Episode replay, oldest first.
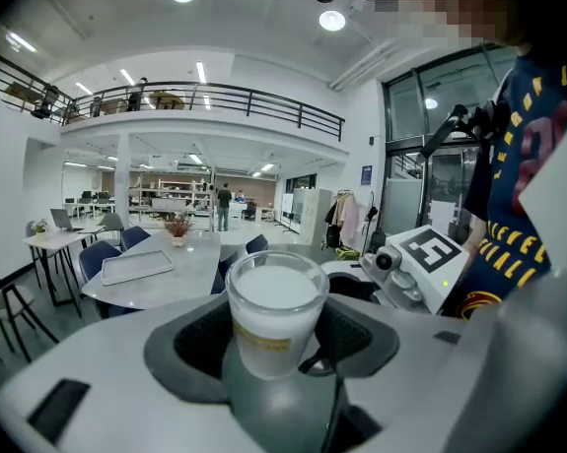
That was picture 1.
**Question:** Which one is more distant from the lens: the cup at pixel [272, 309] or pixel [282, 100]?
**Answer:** pixel [282, 100]

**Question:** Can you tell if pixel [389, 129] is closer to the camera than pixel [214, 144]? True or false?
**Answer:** true

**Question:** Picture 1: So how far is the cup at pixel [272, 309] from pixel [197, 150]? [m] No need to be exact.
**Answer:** approx. 5.5 meters

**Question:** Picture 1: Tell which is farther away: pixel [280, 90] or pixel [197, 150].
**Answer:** pixel [197, 150]

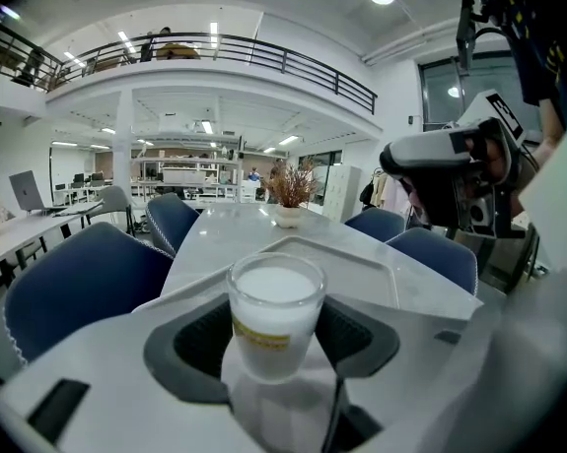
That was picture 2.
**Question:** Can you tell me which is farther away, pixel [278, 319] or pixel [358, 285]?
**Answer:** pixel [358, 285]

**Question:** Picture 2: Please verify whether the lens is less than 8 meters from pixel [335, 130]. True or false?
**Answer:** true

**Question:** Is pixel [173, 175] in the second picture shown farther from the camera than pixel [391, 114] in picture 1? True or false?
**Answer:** false

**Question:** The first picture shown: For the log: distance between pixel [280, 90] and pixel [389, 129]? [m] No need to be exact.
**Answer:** approx. 2.9 meters

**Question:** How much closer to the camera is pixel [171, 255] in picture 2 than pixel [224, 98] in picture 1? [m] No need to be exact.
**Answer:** 2.2 meters

